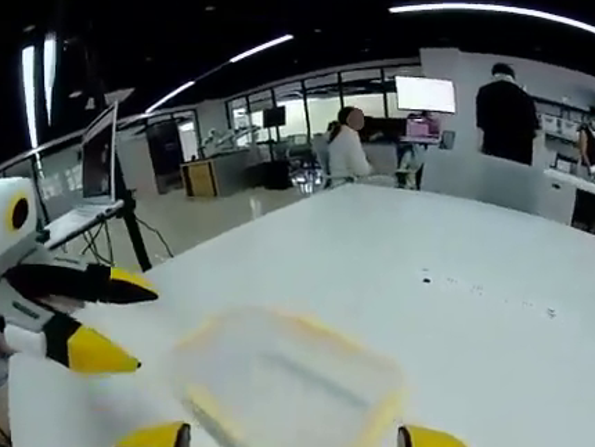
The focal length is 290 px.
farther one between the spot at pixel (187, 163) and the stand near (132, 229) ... the spot at pixel (187, 163)
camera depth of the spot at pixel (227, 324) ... 0.36 metres
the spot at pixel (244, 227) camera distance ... 0.75 metres
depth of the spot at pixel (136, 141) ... 4.93 metres
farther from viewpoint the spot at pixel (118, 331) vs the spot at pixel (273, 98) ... the spot at pixel (273, 98)
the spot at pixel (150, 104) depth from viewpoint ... 4.97 metres
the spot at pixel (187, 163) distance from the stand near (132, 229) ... 4.27 metres
